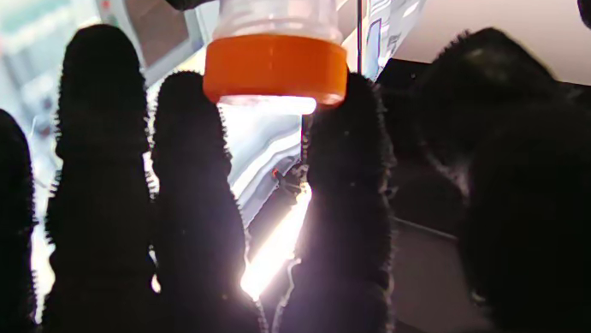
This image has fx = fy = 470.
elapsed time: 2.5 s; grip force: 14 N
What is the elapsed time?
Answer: The elapsed time is 2.5 s.
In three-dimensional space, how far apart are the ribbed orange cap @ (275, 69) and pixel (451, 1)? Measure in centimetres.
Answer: 376 cm
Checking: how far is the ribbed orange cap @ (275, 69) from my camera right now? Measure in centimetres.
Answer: 10 cm
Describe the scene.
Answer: Several dark, fuzzy-edged fingers rise across the view in silhouette. An orange cap on a translucent container is at the top, in front of the fingers. Behind them are a bright streak of light and blurry pale surfaces.
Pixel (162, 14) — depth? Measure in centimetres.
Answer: 91 cm
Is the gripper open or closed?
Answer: It's hard to tell from this view, since the dark fingers are mostly silhouettes.
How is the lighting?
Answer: It is strongly backlit, with bright glare in the middle and the fingers almost black.
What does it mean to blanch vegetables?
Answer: Boil them briefly, then chill in ice water.
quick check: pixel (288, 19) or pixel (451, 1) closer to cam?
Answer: Pixel (288, 19)
